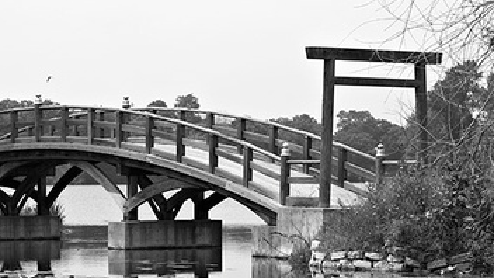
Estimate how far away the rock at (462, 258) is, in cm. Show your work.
Edge pixels: (448, 259), (472, 256)
True size ≈ 34.7 cm
Apparent size = sqrt((472 - 448)^2 + (259 - 256)^2) = 24 px
Focal length ≈ 1430 px
Distance from the camera = focal length * true size / apparent size = 1430 * 34.7 / 24 = 2067.5 cm
